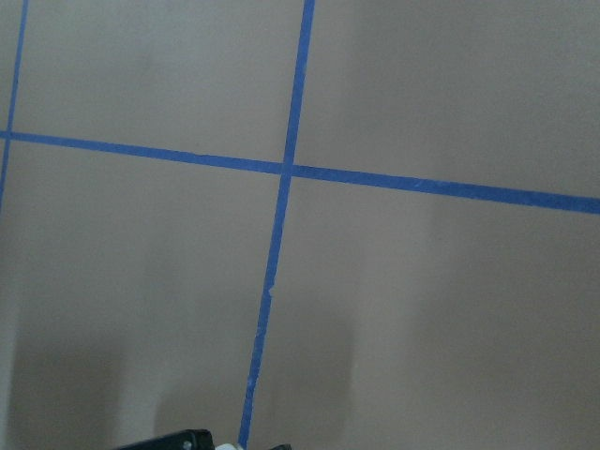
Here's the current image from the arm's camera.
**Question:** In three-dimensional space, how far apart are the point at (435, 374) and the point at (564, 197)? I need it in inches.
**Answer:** About 5.6 in.

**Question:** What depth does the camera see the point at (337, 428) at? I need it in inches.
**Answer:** About 13.1 in.

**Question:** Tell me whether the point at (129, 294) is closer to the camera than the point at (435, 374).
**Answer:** No.

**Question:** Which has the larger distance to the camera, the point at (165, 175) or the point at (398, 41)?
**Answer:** The point at (165, 175).

